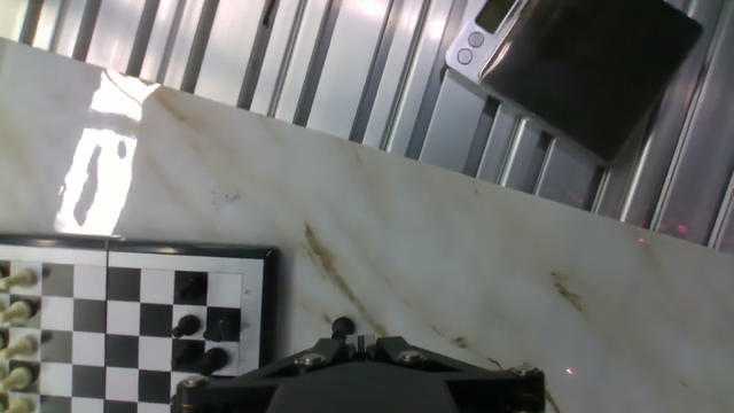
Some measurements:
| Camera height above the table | 35 cm |
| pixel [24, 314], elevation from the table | 2 cm |
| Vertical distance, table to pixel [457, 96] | 0 cm |
